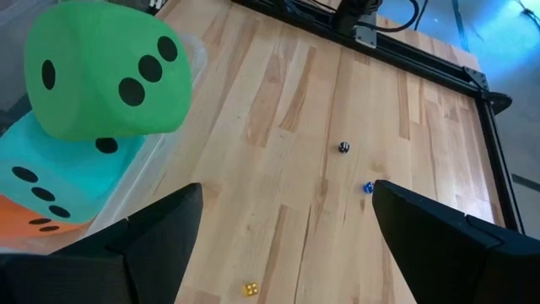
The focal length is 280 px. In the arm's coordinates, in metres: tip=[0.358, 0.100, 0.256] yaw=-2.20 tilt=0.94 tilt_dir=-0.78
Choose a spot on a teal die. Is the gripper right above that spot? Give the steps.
Teal die: at (58, 176)
Going straight down, the gripper lands at: (232, 281)
Offset right in the image ≈ -0.135 m
Offset up in the image ≈ 0.040 m
Image right, in the arm's axes = (cos(yaw), sin(yaw)) = (cos(-2.20), sin(-2.20)) = (-0.589, -0.808)
Image up, in the arm's axes = (-sin(yaw), cos(yaw)) = (0.808, -0.589)
Move = offset right * image right + offset up * image up = -0.135 * (-0.589, -0.808) + 0.040 * (0.808, -0.589) = (0.112, 0.086) m
Target = tip + move = (0.358, 0.100) + (0.112, 0.086) = (0.470, 0.186) m
Distance to move = sqrt(0.112^2 + 0.086^2) = 0.141 m
Lined up (within 0.02 m)? 0.141 >= 0.02, so no
